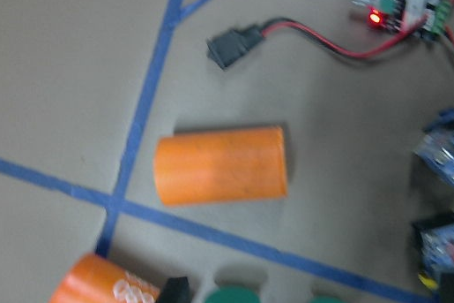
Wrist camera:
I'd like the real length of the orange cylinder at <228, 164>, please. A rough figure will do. approximately 8cm
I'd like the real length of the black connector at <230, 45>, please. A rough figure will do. approximately 4cm
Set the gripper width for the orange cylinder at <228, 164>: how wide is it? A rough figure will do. approximately 5cm
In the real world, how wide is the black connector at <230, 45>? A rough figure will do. approximately 2cm
